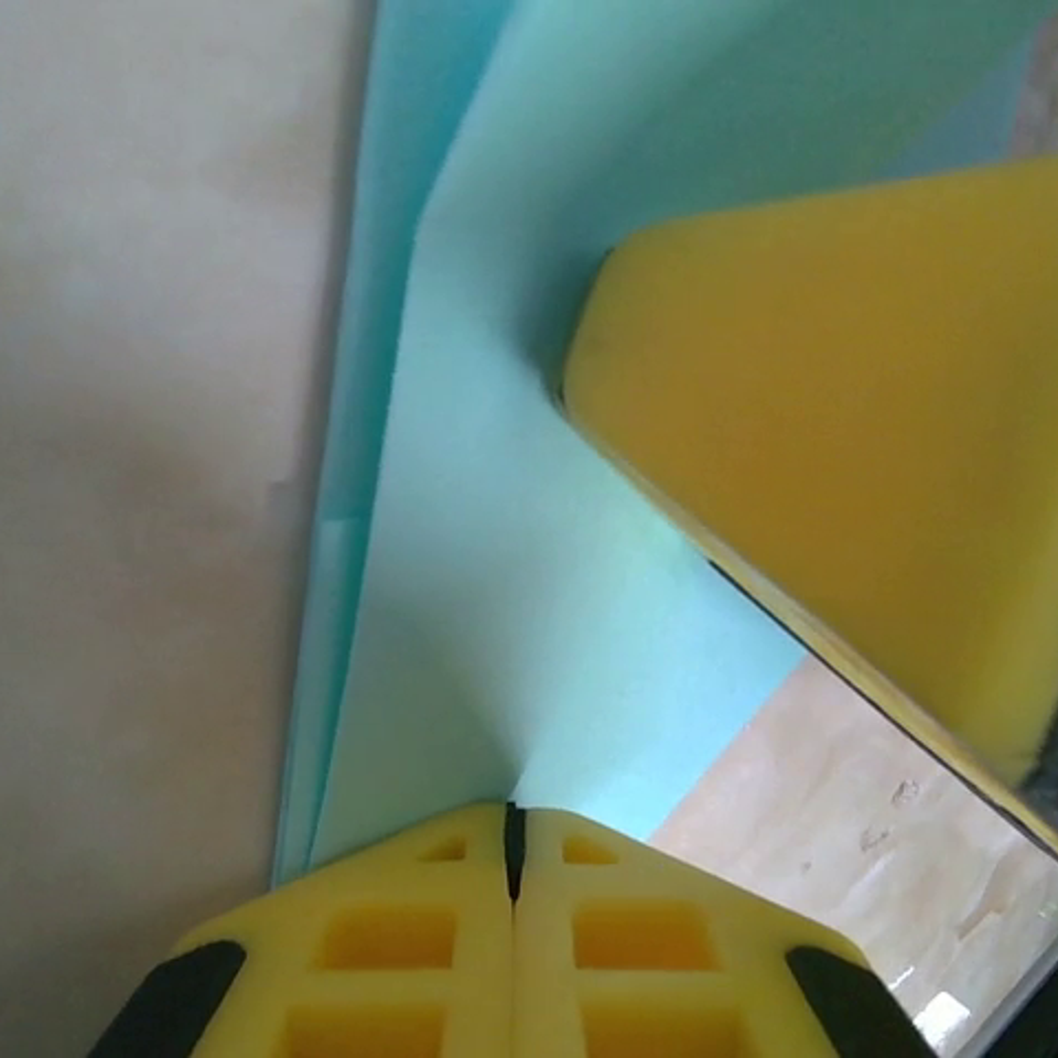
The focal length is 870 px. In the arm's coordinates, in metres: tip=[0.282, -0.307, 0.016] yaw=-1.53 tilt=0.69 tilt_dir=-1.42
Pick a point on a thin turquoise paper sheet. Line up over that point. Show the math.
Thin turquoise paper sheet: at (554, 655)
Going straight down, the gripper lands at: (499, 839)
Offset right in the picture ≈ 0.006 m
Offset up in the picture ≈ 0.022 m
Picture right, in the arm's axes = (cos(yaw), sin(yaw)) = (cos(-1.53), sin(-1.53)) = (0.041, -0.999)
Picture up, in the arm's axes = (-sin(yaw), cos(yaw)) = (0.999, 0.041)
Move = offset right × picture right + offset up × picture up = 0.006 × (0.041, -0.999) + 0.022 × (0.999, 0.041) = (0.022, -0.005) m
Target = tip + move = (0.282, -0.307) + (0.022, -0.005) = (0.304, -0.312) m
Length of the move = √(0.022² + (-0.005)²) = 0.023 m
Lined up already (within 0.02 m)? 0.023 ≥ 0.02, so no
